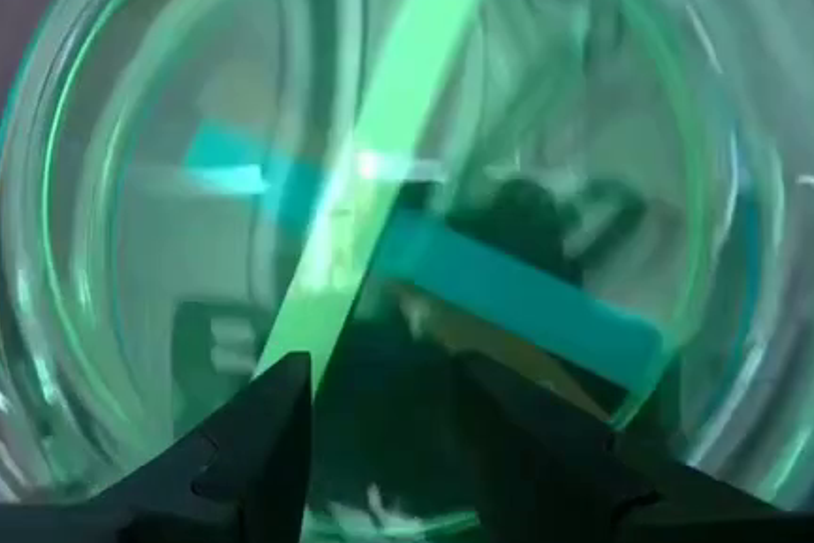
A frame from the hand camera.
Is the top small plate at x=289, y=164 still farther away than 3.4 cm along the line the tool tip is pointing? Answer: yes
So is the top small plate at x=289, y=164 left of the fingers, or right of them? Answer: left
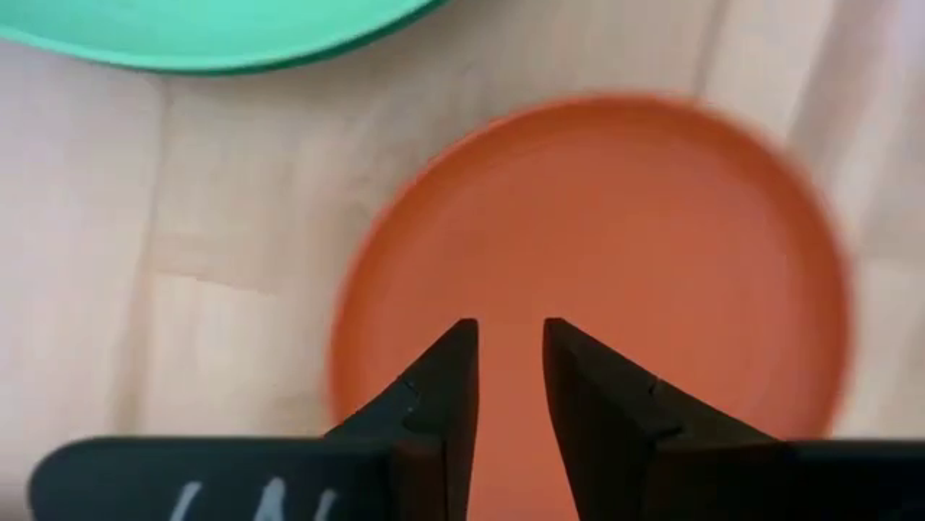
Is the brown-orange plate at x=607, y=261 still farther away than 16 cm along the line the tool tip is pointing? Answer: no
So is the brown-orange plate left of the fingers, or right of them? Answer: right
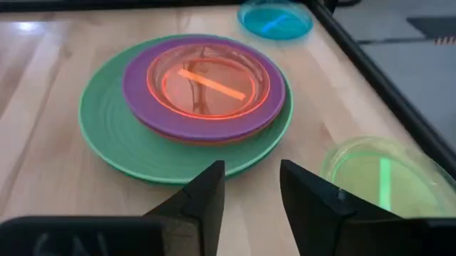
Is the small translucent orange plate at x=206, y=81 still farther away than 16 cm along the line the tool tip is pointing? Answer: yes
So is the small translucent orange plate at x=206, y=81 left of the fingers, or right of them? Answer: left
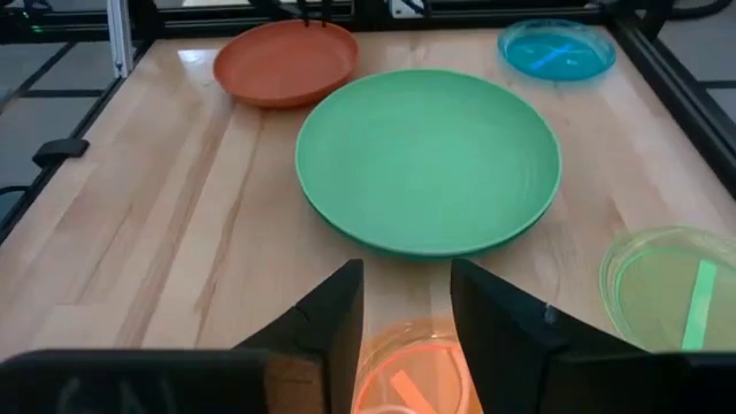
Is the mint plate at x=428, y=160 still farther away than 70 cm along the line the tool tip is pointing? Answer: no
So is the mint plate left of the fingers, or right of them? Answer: right
